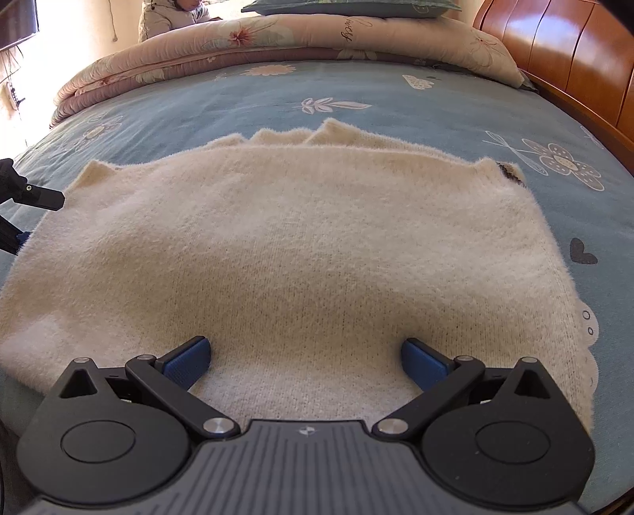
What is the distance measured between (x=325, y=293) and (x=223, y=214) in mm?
83

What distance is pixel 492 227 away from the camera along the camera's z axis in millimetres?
158

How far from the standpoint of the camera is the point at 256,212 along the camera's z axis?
17.4 cm

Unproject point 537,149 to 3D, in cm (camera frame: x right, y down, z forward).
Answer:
(35.1, -18.7, 31.6)

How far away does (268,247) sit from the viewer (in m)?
0.156

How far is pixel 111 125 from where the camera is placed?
1.611 ft

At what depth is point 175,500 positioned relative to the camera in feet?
0.115

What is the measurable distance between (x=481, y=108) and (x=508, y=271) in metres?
0.456

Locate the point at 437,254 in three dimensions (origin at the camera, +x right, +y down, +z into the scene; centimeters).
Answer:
(7.1, -1.0, 14.9)

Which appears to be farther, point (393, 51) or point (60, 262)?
point (393, 51)

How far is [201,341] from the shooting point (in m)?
0.123

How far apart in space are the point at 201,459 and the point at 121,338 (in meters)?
0.121

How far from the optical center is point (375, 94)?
16.95 inches

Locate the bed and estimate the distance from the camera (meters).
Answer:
(396, 91), 0.447 meters

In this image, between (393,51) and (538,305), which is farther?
(393,51)

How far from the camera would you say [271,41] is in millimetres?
657

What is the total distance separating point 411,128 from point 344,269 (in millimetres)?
287

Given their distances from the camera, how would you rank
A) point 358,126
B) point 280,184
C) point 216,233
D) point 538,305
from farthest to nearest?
point 358,126 > point 280,184 > point 216,233 > point 538,305

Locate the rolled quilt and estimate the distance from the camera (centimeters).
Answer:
(349, 31), 60.6 centimeters

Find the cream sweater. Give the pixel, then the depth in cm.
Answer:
(300,246), 15.5 cm
